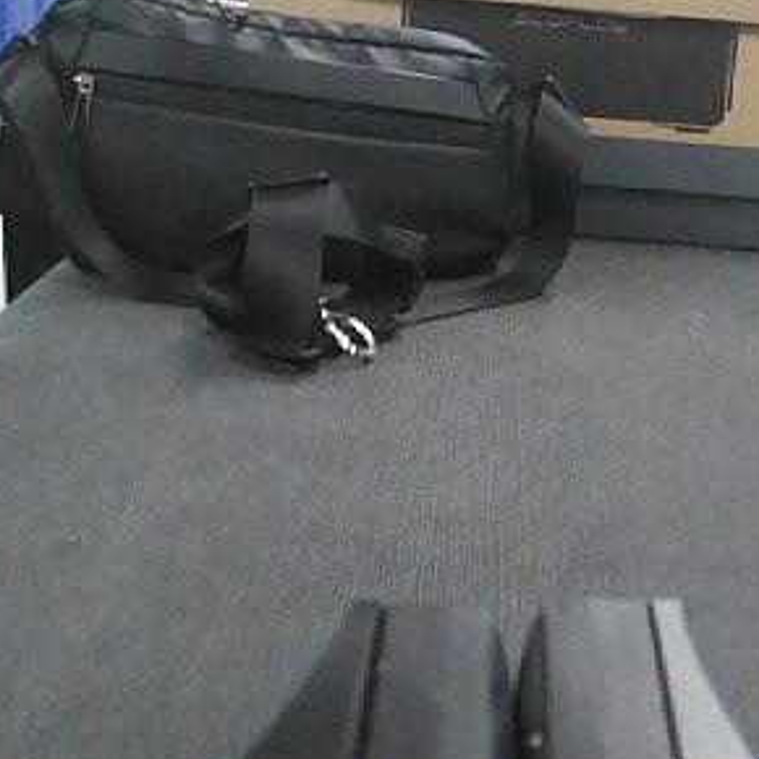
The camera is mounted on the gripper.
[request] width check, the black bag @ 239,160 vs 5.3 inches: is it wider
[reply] yes
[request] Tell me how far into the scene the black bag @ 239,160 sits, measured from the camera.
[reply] Roughly 29.5 inches from the viewpoint.
